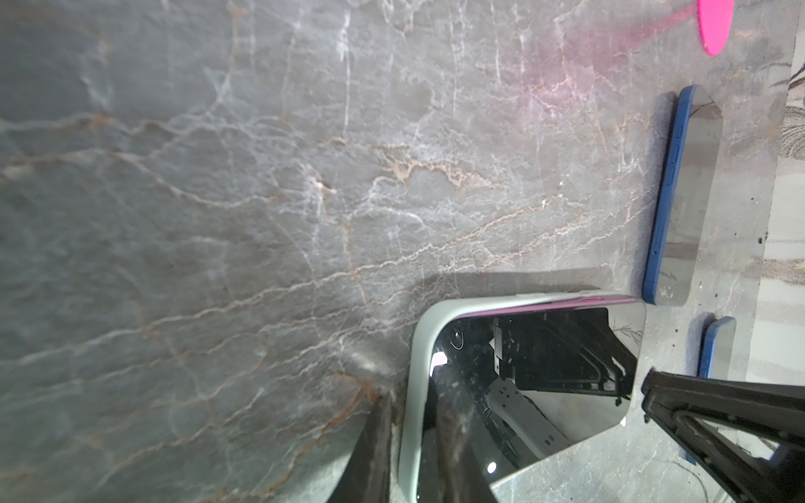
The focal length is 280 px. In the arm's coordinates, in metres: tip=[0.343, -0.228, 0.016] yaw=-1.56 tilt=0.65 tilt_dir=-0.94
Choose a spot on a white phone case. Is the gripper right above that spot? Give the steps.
White phone case: pixel (423, 351)
Spot straight below the gripper: (408, 409)
Gap right in the image ≈ 0.006 m
Gap up in the image ≈ 0.018 m
Image right, in the arm's axes = (cos(yaw), sin(yaw)) = (cos(-1.56), sin(-1.56)) = (0.011, -1.000)
Image up, in the arm's axes = (-sin(yaw), cos(yaw)) = (1.000, 0.011)
Move = gap right × image right + gap up × image up = 0.006 × (0.011, -1.000) + 0.018 × (1.000, 0.011) = (0.018, -0.006) m
Goal = tip + move = (0.343, -0.228) + (0.018, -0.006) = (0.361, -0.234) m
Distance to move = √(0.018² + (-0.006)²) = 0.019 m
Lined up (within 0.02 m)? 0.019 < 0.02, so yes
